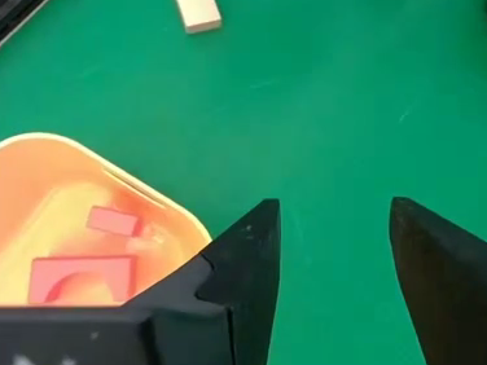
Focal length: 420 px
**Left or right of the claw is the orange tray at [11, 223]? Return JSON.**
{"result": "left"}

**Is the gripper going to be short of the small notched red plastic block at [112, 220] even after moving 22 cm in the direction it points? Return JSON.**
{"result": false}

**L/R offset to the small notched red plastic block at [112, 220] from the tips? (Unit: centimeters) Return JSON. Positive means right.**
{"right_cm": -13.3}

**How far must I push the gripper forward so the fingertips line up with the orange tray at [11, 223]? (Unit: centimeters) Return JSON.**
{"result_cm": 14.5}

